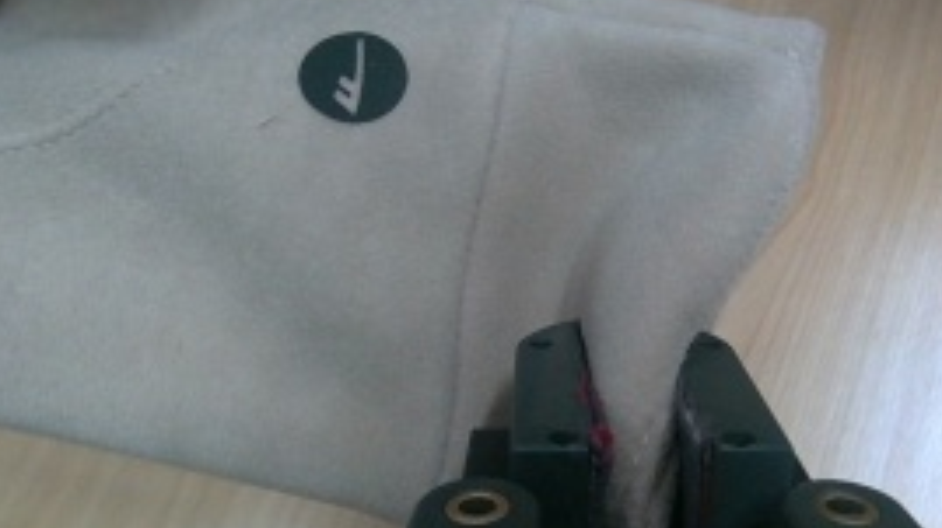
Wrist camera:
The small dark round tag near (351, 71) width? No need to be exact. ~3 centimetres
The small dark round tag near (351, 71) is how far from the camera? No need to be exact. ~19 centimetres
